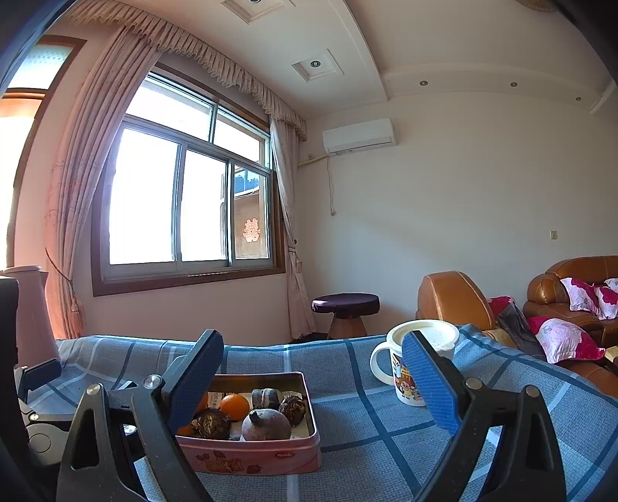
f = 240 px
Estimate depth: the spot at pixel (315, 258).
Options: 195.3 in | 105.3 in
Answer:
105.3 in
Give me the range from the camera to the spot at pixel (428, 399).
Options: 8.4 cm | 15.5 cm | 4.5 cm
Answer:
8.4 cm
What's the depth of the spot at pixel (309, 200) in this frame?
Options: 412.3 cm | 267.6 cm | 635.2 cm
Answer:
267.6 cm
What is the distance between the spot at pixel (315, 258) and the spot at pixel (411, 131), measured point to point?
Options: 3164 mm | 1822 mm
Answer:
1822 mm
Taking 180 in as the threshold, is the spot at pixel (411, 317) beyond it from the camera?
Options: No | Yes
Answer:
No
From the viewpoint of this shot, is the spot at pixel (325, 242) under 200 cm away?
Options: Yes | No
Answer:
No
